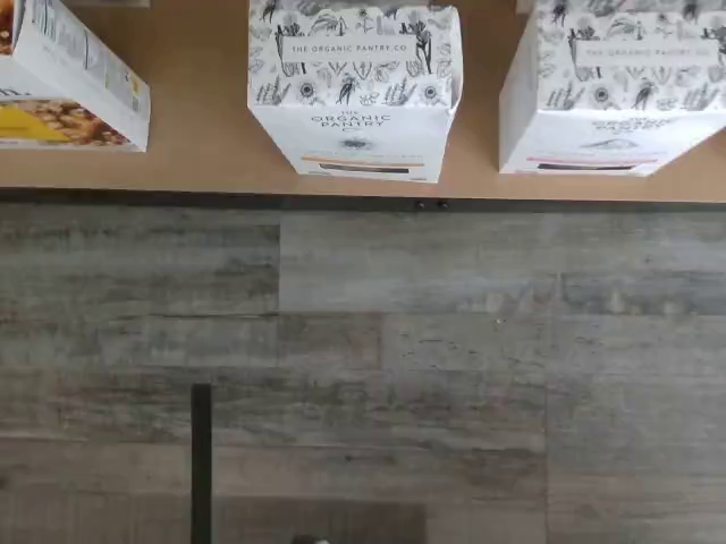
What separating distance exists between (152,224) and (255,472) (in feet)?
0.83

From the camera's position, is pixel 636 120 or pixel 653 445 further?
pixel 653 445

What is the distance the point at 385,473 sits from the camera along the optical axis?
627 millimetres

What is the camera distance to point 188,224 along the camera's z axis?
65.6cm

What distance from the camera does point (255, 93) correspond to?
397 mm

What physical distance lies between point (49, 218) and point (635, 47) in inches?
21.32

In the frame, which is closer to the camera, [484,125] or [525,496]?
[484,125]

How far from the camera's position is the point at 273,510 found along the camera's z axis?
0.63 meters

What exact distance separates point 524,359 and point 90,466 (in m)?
0.42

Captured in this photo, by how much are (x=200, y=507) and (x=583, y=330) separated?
15.28 inches

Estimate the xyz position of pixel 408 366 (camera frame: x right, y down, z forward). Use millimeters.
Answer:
(33, 76, 632)

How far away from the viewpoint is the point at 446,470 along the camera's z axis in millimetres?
623

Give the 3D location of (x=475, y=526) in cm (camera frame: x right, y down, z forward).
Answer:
(9.2, 21.7, 61.7)

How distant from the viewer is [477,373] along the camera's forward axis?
627 millimetres

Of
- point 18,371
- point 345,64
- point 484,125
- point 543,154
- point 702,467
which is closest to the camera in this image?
point 345,64

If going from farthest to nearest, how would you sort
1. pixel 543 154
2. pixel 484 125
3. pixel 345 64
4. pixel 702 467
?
pixel 702 467, pixel 484 125, pixel 543 154, pixel 345 64

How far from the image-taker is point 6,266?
2.176ft

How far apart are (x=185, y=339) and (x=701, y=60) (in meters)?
0.48

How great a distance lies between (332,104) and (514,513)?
40.8 centimetres

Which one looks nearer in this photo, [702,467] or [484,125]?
[484,125]

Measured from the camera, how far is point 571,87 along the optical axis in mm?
389

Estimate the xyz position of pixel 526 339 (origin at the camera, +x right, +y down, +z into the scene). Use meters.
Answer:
(0.141, 0.050, 0.626)

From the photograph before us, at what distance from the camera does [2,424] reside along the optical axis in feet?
2.15
